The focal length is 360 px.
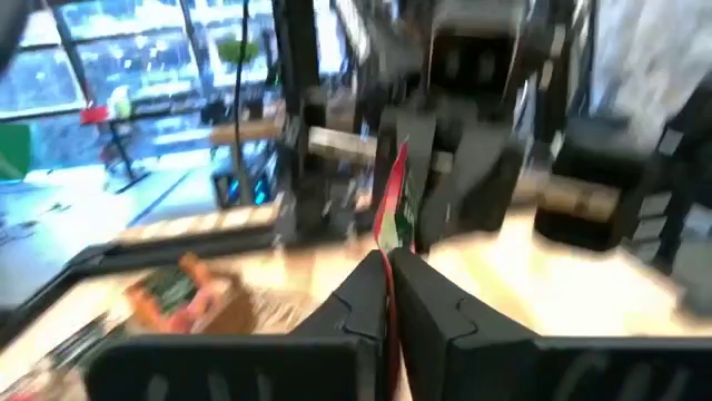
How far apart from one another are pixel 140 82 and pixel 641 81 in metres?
4.335

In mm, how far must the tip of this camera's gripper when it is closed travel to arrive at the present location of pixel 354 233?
424

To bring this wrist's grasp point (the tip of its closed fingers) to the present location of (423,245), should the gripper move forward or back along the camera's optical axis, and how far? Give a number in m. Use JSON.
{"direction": "forward", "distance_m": 0.029}

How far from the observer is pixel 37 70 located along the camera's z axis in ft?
12.039

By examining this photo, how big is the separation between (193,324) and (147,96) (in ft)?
13.862

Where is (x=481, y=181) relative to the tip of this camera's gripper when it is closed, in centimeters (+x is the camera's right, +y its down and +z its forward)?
(5.1, -3.0, 6.9)

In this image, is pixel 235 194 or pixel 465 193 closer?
pixel 465 193

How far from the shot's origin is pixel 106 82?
373.0 cm

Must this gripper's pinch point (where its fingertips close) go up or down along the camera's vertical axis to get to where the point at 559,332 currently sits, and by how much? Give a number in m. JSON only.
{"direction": "down", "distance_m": 0.098}

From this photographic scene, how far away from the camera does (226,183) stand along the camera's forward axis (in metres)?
2.366

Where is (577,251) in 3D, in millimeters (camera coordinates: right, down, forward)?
(116, 25, 188)

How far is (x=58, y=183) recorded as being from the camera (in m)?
3.982

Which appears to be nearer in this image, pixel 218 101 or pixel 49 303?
pixel 49 303

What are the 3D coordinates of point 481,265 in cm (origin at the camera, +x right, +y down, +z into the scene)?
(15.1, 7.5, 44.0)

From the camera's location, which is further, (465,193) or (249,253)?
(249,253)

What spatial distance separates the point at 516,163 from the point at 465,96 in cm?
5.3

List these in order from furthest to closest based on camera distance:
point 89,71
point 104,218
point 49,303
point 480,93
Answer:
point 89,71 > point 104,218 > point 49,303 > point 480,93

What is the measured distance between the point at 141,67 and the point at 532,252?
4.327 m

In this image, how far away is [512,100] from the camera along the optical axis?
19.6cm

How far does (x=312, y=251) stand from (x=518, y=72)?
15.55 inches

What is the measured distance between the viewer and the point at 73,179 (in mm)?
3970

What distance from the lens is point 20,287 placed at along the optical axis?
2171mm

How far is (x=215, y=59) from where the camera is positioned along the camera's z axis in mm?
3679

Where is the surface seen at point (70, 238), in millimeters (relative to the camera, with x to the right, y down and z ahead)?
(-2227, 270, 2763)

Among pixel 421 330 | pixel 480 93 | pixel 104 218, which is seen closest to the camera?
pixel 421 330

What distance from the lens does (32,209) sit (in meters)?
3.355

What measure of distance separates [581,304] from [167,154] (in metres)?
4.335
